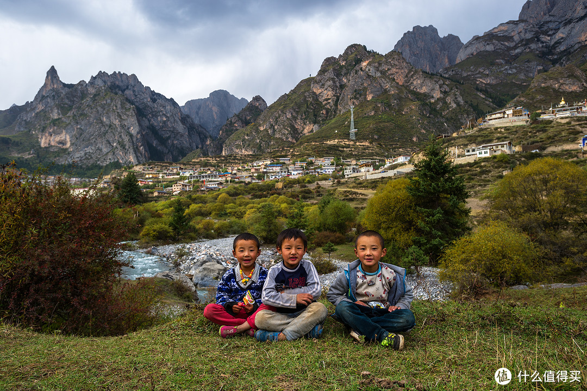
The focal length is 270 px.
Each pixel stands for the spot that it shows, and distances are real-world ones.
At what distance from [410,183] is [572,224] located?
819cm

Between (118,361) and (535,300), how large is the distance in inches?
348

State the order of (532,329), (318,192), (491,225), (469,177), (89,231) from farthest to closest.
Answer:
1. (318,192)
2. (469,177)
3. (491,225)
4. (89,231)
5. (532,329)

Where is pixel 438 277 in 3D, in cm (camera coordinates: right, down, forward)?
(764, 431, 1405)

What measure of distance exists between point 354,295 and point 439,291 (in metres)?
11.3

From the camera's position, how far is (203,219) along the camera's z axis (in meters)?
36.7

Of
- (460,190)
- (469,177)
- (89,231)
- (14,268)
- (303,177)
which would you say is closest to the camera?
(14,268)

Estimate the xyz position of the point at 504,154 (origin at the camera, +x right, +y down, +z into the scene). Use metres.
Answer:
(37.11, -7.16, 47.00)

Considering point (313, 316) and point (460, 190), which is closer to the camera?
point (313, 316)

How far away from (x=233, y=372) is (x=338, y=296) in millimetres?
1743

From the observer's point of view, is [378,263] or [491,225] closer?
[378,263]

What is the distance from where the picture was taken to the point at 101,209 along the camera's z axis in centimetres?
618

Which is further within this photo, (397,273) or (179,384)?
(397,273)

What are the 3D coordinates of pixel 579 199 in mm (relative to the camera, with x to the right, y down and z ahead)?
(14670, 223, 13734)

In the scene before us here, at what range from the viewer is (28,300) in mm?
4184

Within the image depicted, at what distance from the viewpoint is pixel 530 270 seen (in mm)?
11250

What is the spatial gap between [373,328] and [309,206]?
35.1 metres

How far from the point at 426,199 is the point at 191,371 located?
16.9m

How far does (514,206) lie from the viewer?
614 inches

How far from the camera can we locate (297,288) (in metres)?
3.52

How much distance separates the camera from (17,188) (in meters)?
5.14

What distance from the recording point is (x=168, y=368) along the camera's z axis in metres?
2.41

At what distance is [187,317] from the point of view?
427 centimetres
